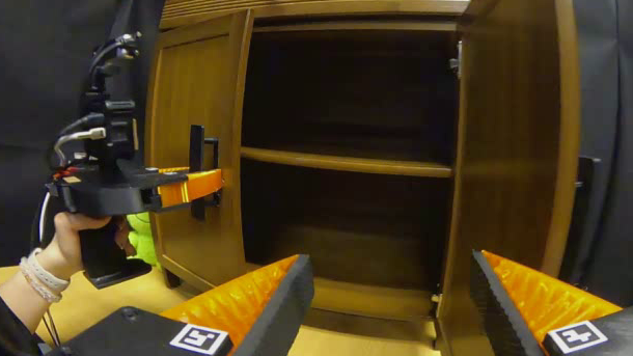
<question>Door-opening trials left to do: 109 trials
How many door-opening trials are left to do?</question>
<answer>109 trials.</answer>
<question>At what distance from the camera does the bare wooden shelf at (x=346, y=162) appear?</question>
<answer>0.498 m</answer>
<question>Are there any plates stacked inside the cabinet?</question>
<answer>No, none are visible.</answer>
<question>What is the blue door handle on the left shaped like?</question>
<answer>The handle is black, not blue.</answer>
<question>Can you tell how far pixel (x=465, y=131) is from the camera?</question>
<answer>0.354 m</answer>
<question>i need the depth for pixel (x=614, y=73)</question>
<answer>0.684 m</answer>
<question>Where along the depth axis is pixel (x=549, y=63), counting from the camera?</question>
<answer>0.126 m</answer>
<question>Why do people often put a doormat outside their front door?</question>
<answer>It lets people wipe dirt and water off their shoes before coming in.</answer>
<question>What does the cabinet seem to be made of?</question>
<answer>Wood.</answer>
